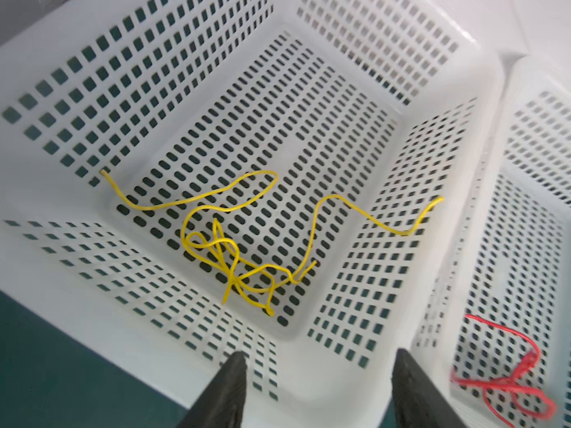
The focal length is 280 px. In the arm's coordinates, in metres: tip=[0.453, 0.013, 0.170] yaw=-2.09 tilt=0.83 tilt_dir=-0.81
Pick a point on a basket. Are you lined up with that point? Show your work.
Basket: pixel (183, 81)
Where the gripper would land if lowered straight down: (265, 338)
Error right in the image: about -0.081 m
Error up in the image: about 0.193 m
Image right, in the arm's axes = (cos(yaw), sin(yaw)) = (cos(-2.09), sin(-2.09)) = (-0.496, -0.868)
Image up, in the arm's axes = (-sin(yaw), cos(yaw)) = (0.868, -0.496)
Move = error right * image right + error up * image up = -0.081 * (-0.496, -0.868) + 0.193 * (0.868, -0.496) = (0.208, -0.025) m
New position = tip + move = (0.453, 0.013) + (0.208, -0.025) = (0.661, -0.012) m
Length of the move = sqrt(0.208^2 + (-0.025)^2) = 0.209 m
Lined up (within 0.02 m)? 0.209 >= 0.02, so no
